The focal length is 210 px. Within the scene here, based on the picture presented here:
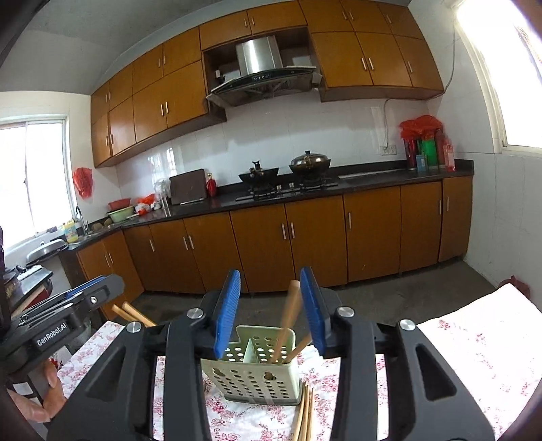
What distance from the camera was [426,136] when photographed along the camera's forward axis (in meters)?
1.31

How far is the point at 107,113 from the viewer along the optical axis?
1.54 metres

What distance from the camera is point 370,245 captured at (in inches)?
52.33

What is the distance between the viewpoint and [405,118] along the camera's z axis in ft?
5.00

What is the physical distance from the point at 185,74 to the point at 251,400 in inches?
79.37

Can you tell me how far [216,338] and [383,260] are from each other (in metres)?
1.55

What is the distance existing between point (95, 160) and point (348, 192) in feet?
8.64

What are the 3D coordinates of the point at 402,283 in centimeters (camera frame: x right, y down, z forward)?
(100.2, 47.9, 130.2)

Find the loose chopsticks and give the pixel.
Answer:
(305, 414)

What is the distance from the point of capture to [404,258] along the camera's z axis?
1.31m

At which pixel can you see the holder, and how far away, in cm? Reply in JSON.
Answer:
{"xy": [252, 370], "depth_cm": 20.4}

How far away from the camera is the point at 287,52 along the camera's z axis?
5.002 ft

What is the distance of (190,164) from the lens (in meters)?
1.97

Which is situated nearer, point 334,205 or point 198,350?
point 198,350

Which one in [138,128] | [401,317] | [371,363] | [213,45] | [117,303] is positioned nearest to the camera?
[371,363]

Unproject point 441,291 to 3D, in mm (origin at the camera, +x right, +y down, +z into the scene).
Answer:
(1227, 510, 1060)

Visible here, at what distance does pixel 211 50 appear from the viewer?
1.30 metres

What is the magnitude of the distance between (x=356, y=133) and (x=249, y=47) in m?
1.20

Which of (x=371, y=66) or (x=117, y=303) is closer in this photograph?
(x=371, y=66)
